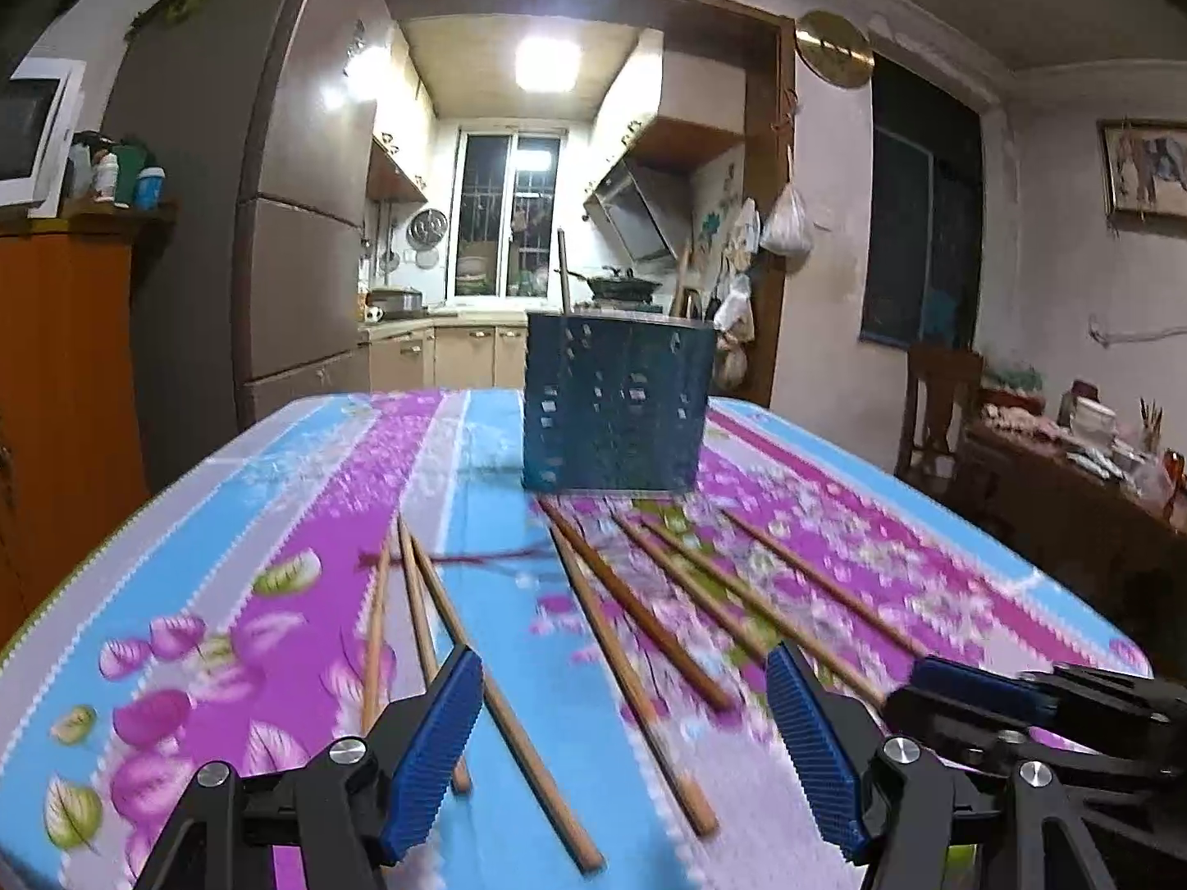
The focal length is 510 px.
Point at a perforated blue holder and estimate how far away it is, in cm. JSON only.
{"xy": [616, 386], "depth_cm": 36.1}
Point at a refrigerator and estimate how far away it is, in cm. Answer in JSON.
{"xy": [229, 298], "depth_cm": 64.1}
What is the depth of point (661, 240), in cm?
227.9
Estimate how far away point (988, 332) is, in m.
1.82
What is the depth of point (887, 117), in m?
1.36
